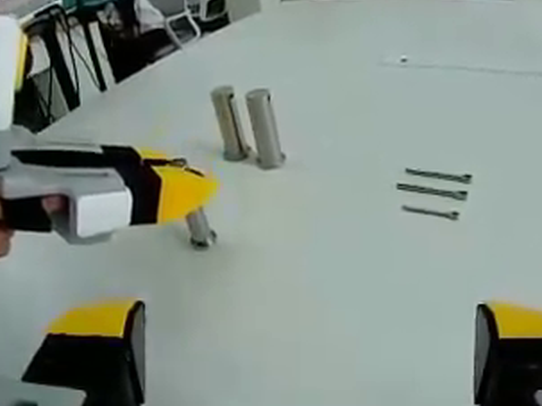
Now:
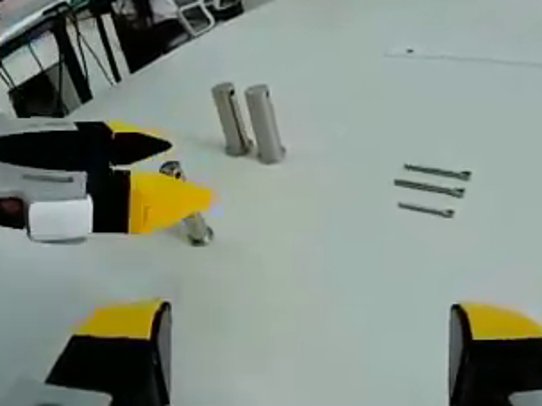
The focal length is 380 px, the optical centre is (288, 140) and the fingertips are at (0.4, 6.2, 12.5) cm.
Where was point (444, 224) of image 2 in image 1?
[448, 226]
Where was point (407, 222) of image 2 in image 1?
[411, 226]
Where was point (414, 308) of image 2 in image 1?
[419, 311]
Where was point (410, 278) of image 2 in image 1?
[422, 279]
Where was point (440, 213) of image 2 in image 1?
[445, 215]
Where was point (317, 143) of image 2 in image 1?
[315, 150]
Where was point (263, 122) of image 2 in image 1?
[263, 127]
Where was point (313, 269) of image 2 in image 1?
[324, 270]
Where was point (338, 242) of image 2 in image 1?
[347, 244]
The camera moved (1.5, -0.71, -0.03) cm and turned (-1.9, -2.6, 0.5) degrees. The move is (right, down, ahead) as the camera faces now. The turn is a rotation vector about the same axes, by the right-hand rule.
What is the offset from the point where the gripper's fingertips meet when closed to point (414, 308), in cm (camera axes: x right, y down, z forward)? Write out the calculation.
Same point in image 1: (419, 311)
Lens distortion: too large to triangulate
Depth by eye: about 17.8 cm
Right of the camera: about 6.6 cm
Down from the camera: about 8.8 cm
Offset = (right, down, depth) - fingertips = (6.6, 8.8, 17.8) - (0.4, 6.2, 12.5) = (6.2, 2.6, 5.3) cm
Between the fingers? no
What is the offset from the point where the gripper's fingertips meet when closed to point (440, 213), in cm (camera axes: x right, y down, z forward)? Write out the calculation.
Same point in image 1: (445, 215)
Lens distortion: large, but it has little effect on this depth
Corrected for the turn = (445, 215) rotated by (1.9, 2.6, -0.5) degrees = (465, 202)
Parallax in x = 465 - 440 = 25 px
Pixels from centre = 465 - 288 = 177 px
Depth = (focal length * move right - pixels from centre * move ahead) / parallax = (380 * 1.5 - 177 * (-0.03)) / 25 = (570 - (-5.31)) / 25 = 575.31 / 25 = 23.0 cm
Right of the camera: about 9.9 cm
Down from the camera: about 4.7 cm
Offset = (right, down, depth) - fingertips = (9.9, 4.7, 23.0) - (0.4, 6.2, 12.5) = (9.5, -1.5, 10.5) cm
Between the fingers? no
